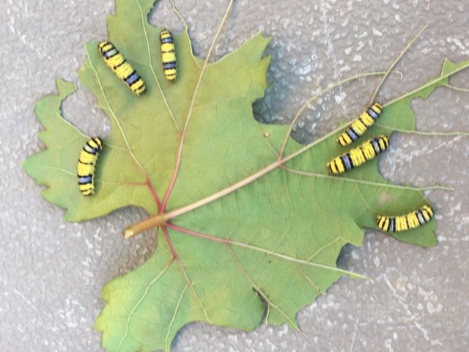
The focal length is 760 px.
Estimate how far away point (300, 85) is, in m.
0.193
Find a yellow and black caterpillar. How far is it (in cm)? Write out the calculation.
Location: (358, 155)
Opposite edges: (329, 170), (388, 139)
Apparent span = sqrt((388 - 329)^2 + (170 - 139)^2) = 67 px
True span ≈ 1.6 cm
Distance = focal length * true span / apparent span = 760 * 1.6 / 67 = 18.1 cm
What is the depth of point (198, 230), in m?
0.185
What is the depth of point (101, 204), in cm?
19.0
